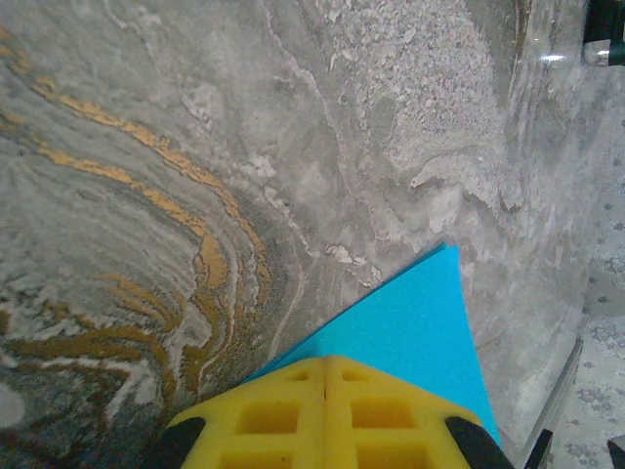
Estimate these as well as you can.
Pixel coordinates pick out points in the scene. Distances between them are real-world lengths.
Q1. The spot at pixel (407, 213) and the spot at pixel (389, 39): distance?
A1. Around 1.9in.

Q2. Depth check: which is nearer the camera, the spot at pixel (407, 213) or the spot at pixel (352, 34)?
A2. That's the spot at pixel (352, 34).

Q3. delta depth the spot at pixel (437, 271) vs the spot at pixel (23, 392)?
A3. Close to 3.3in.

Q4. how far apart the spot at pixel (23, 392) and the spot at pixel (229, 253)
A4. ~1.4in

